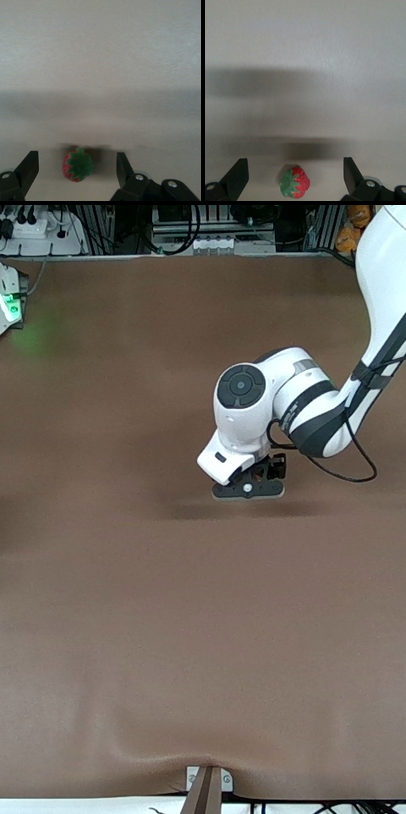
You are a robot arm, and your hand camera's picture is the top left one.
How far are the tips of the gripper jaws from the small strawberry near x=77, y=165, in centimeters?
The distance separating the small strawberry near x=77, y=165 from the fingertips is 0.8 centimeters.
